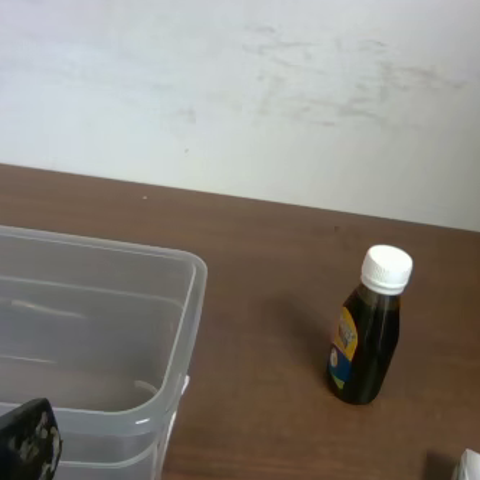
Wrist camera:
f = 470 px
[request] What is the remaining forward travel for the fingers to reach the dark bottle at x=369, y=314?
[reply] 0.190 metres
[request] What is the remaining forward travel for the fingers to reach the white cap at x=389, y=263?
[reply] 0.194 metres
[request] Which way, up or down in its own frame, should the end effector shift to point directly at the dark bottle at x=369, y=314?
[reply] down
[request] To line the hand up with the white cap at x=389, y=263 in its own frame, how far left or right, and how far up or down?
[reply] 0.065 metres right, 0.056 metres down
